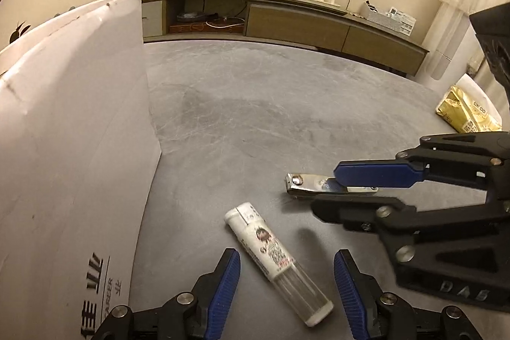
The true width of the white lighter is 2 cm.
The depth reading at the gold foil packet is 28 cm.
